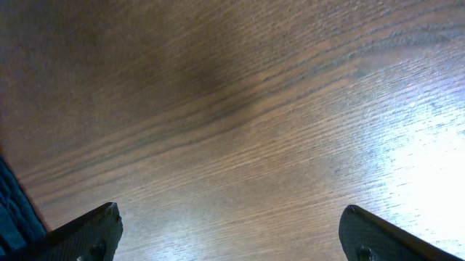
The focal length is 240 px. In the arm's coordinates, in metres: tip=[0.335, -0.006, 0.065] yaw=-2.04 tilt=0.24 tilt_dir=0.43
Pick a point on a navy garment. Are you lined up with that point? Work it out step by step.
Navy garment: at (22, 227)
Where the gripper would land: (251, 148)
Error right in the picture: about -0.237 m
Error up in the picture: about -0.108 m
Picture right, in the arm's axes = (cos(yaw), sin(yaw)) = (cos(-2.04), sin(-2.04)) = (-0.452, -0.892)
Picture up, in the arm's axes = (-sin(yaw), cos(yaw)) = (0.892, -0.452)
Move = error right * picture right + error up * picture up = -0.237 * (-0.452, -0.892) + (-0.108) * (0.892, -0.452) = (0.011, 0.260) m
Target = tip + move = (0.335, -0.006) + (0.011, 0.260) = (0.346, 0.254) m
Distance to move = sqrt(0.011^2 + 0.260^2) = 0.260 m
Lined up (within 0.02 m)? 0.260 >= 0.02, so no
